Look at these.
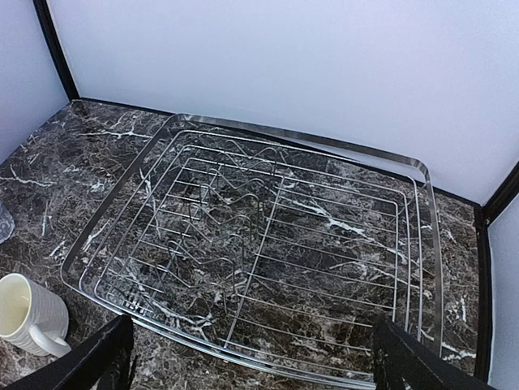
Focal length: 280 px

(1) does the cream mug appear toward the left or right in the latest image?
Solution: left
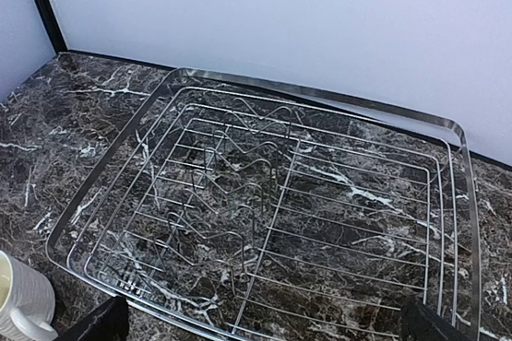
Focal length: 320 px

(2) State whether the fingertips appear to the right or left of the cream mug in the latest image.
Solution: right
